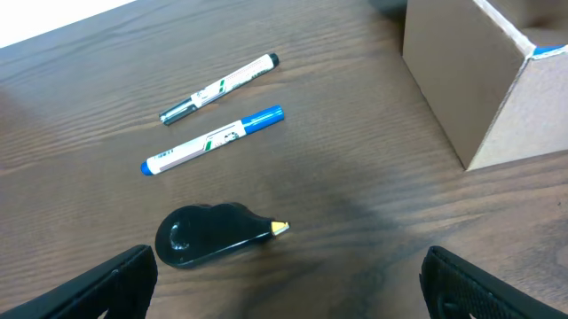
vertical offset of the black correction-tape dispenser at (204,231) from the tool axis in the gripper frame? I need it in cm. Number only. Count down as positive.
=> 6.4
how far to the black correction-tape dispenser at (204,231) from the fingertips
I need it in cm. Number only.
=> 12.5
